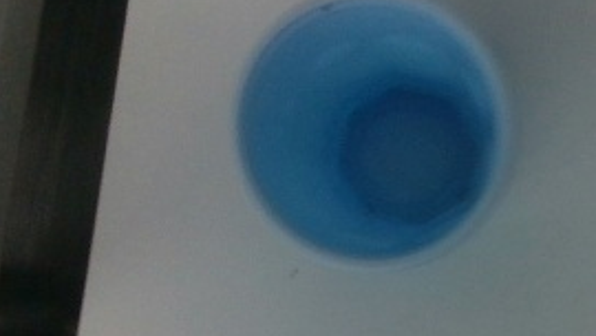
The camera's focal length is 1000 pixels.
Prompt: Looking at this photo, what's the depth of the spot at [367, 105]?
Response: Approximately 0.318 m.

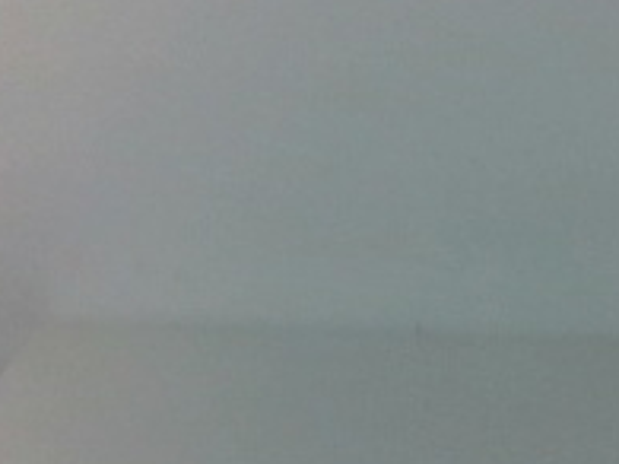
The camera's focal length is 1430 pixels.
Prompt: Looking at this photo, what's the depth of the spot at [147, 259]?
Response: Approximately 0.667 m.

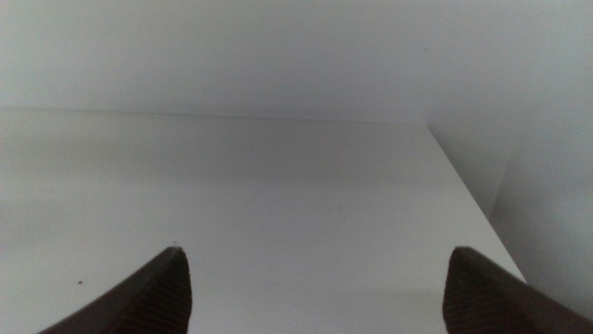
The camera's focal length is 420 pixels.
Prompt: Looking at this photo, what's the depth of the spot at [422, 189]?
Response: Approximately 0.475 m.

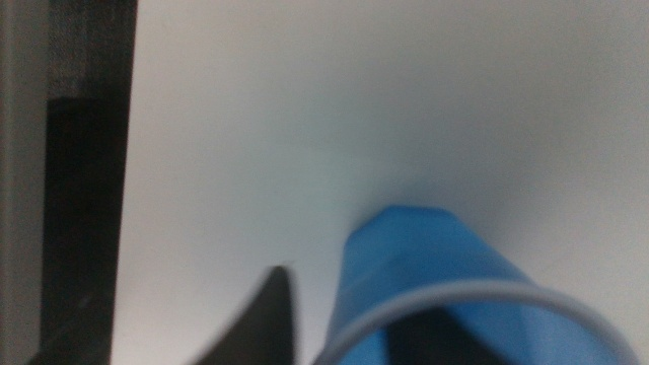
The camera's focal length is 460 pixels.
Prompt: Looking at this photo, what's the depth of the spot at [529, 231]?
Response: Approximately 0.156 m.

